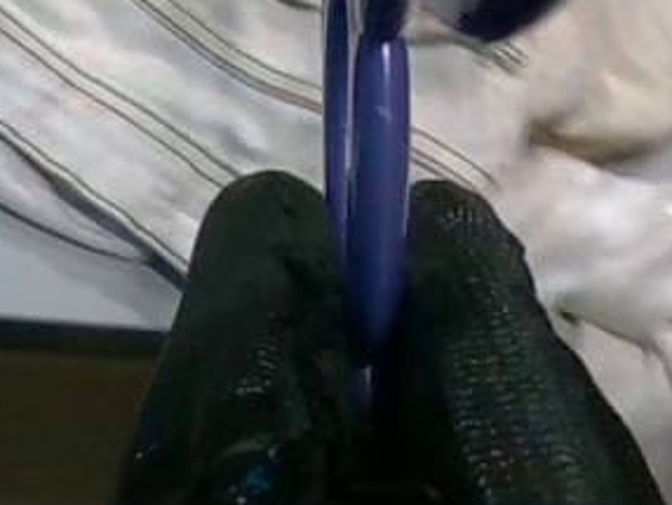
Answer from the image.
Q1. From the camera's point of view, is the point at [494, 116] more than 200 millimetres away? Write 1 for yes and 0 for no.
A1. 1

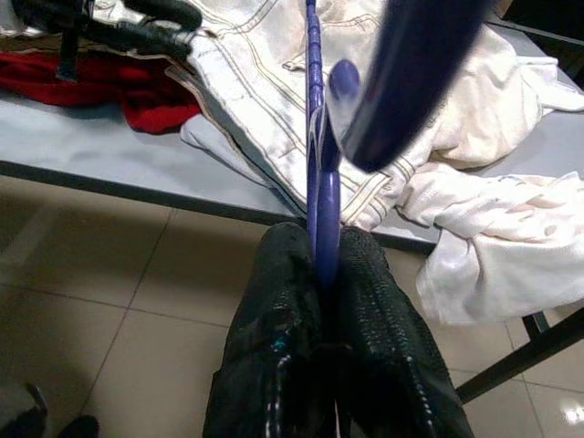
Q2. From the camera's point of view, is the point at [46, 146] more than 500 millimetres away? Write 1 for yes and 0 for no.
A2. 0

